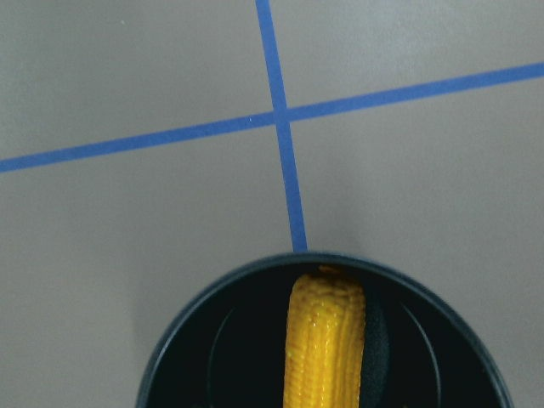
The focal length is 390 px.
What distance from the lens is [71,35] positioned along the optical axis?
1.013 feet

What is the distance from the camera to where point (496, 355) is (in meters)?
0.248

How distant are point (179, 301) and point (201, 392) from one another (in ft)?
0.199

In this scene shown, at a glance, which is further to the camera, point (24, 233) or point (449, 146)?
point (24, 233)

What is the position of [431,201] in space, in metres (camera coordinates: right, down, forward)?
(0.106, -0.001, 0.262)

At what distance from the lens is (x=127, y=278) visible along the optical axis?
282 mm

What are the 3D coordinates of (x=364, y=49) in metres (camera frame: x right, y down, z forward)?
(0.065, -0.109, 0.278)

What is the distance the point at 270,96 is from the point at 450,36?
13.1 cm

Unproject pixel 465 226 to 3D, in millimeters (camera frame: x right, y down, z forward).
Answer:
(127, 16, 258)

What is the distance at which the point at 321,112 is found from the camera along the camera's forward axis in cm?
27.7

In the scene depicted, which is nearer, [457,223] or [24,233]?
[457,223]

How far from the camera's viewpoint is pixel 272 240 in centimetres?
27.2

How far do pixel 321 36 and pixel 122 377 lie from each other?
0.280 m

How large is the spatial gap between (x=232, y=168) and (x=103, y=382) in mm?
176

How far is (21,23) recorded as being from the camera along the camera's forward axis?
1.036ft

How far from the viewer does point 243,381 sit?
0.845 ft

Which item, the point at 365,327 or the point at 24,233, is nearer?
the point at 365,327

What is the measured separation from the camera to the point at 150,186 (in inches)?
11.30

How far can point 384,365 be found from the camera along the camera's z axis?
252 millimetres

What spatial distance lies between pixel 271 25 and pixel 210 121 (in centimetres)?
8.4

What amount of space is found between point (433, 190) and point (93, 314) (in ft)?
0.829
